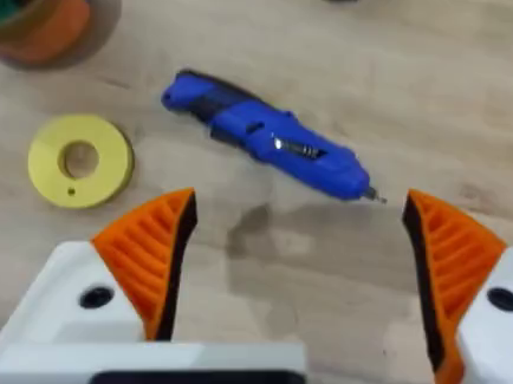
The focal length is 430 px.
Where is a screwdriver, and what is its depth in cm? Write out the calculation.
Location: (265, 138)
Edges: (170, 84), (372, 185)
Apparent size = √((372 - 170)² + (185 - 84)²) = 226 px
Real size ≈ 20.2 cm
Depth = focal length × real size / apparent size = 430 × 20.2 / 226 = 38.4 cm
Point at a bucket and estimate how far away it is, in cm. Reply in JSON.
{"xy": [20, 15], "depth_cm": 32.5}
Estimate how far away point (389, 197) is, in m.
0.421
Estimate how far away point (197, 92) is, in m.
0.385
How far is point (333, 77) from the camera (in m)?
0.435
